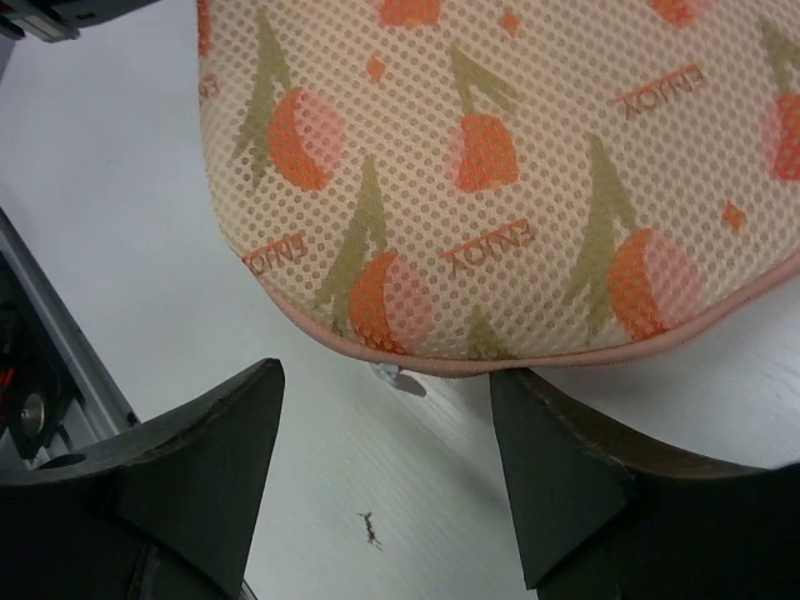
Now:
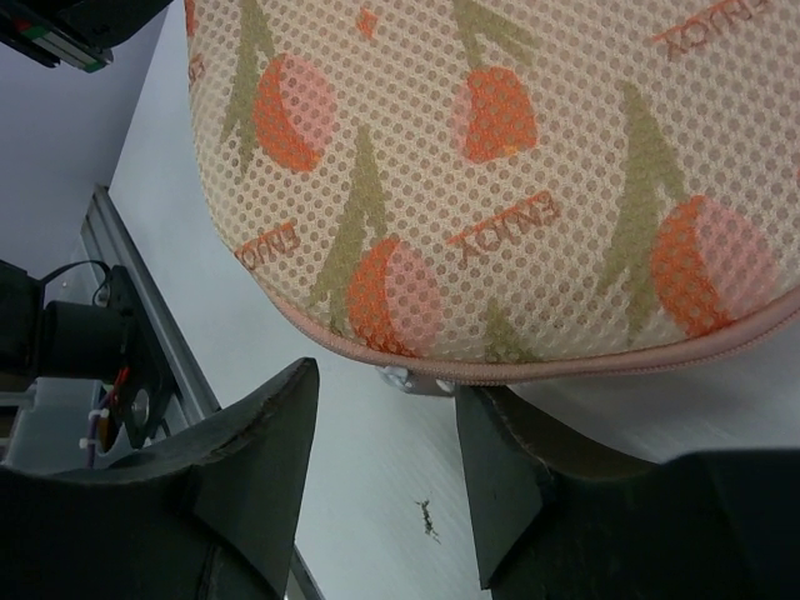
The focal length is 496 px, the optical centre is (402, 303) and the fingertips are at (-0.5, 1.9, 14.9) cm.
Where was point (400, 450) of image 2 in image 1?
[343, 463]
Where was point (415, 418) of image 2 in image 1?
[360, 433]
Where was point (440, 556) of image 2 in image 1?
[383, 564]
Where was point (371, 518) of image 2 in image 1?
[311, 526]
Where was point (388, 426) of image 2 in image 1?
[330, 440]
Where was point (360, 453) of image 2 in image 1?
[300, 464]
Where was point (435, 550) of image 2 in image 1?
[378, 558]
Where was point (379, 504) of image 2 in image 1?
[320, 514]
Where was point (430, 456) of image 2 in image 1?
[374, 471]
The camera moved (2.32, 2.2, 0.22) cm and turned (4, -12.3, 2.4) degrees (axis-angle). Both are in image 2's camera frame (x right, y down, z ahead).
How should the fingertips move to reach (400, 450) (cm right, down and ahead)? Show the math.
In image 1: (343, 463)
Lens distortion: small
Without the rotation = (343, 463) rotated by (-4, 12.3, -2.4) degrees = (457, 502)
Disparity in x = 457 − 400 = 57 px
Pixels from centre = 457 − 402 = 55 px
Depth = (focal length × move right − pixels from centre × move ahead) / disparity = (496 × 2.32 − 55 × 0.22) / 57 = (1150.72 − 12.1) / 57 = 1138.62 / 57 = 20.0 cm
Right of the camera = (x − centre x) × depth / focal length = (400 − 402) × 20.0 / 496 = -0.1 cm
Down from the camera = (y − centre y) × depth / focal length = (450 − 303) × 20.0 / 496 = 5.9 cm
From the fingertips = (right, down, depth) − fingertips = (-0.1, 5.9, 20.0) − (-0.5, 1.9, 14.9) = (0.4, 4.0, 5.1) cm
Between the fingers? no
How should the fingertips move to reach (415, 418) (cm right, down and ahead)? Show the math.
In image 1: (360, 433)
Lens distortion: small
Without the rotation = (360, 433) rotated by (-4, 12.3, -2.4) degrees = (474, 471)
Disparity in x = 474 − 415 = 59 px
Pixels from centre = 474 − 402 = 72 px
Depth = (focal length × move right − pixels from centre × move ahead) / disparity = (496 × 2.32 − 72 × 0.22) / 59 = (1150.72 − 15.84) / 59 = 1134.88 / 59 = 19.2 cm
Right of the camera = (x − centre x) × depth / focal length = (415 − 402) × 19.2 / 496 = 0.5 cm
Down from the camera = (y − centre y) × depth / focal length = (418 − 303) × 19.2 / 496 = 4.5 cm
From the fingertips = (right, down, depth) − fingertips = (0.5, 4.5, 19.2) − (-0.5, 1.9, 14.9) = (1.0, 2.6, 4.3) cm
Between the fingers? no
